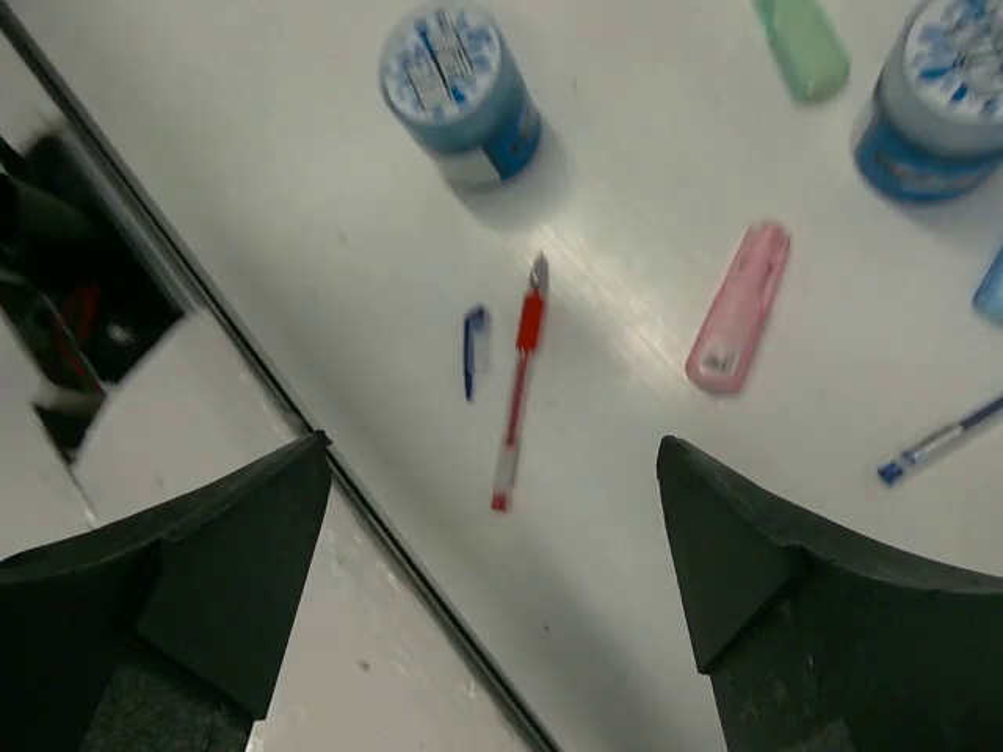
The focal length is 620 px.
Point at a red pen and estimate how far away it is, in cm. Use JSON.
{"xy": [535, 304], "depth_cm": 32.6}
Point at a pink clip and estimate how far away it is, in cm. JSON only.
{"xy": [718, 361], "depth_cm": 28.7}
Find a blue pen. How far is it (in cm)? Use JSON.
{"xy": [934, 445], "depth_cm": 26.6}
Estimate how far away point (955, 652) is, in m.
0.050
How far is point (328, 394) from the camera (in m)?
0.357
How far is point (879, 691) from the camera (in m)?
0.060
